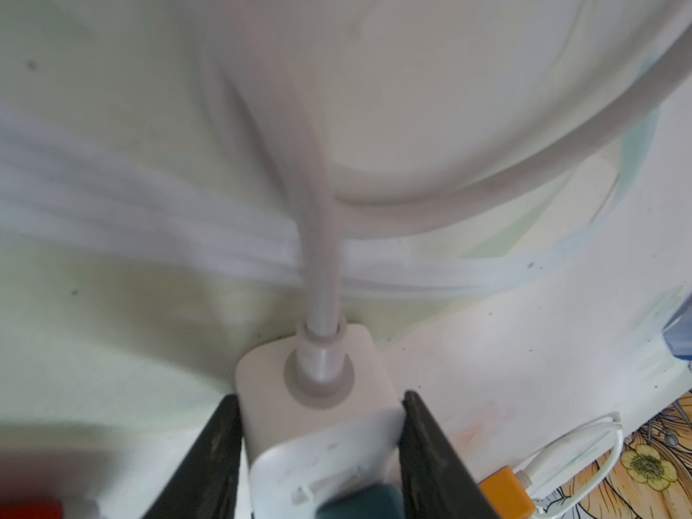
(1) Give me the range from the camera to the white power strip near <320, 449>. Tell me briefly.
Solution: The white power strip near <320, 449> lies at roughly 8.3 centimeters from the camera.
